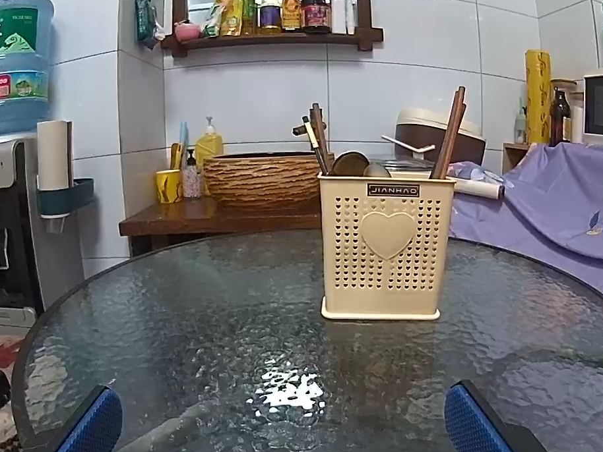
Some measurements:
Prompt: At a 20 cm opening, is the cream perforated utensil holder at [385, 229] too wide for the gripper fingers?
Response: Nope

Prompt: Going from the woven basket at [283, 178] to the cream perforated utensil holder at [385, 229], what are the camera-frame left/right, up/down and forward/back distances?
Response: Right: 11 cm, then down: 19 cm, then back: 62 cm

